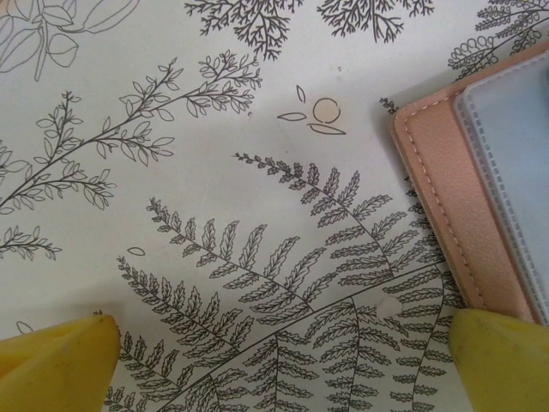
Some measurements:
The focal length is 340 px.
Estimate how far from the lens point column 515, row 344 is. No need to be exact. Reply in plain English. From the viewpoint of this photo, point column 515, row 344 is 69 mm away.
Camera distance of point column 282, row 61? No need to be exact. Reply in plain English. The distance from the camera to point column 282, row 61 is 93 mm.
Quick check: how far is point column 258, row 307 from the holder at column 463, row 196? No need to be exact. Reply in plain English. Between point column 258, row 307 and the holder at column 463, row 196, the distance is 63 mm.
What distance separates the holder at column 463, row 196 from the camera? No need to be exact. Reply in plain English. From the lens, the holder at column 463, row 196 is about 87 mm away.
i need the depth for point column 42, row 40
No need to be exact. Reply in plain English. Measured from the camera, point column 42, row 40 is 97 mm away.
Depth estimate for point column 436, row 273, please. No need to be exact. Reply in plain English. In this image, the depth of point column 436, row 273 is roughly 93 mm.
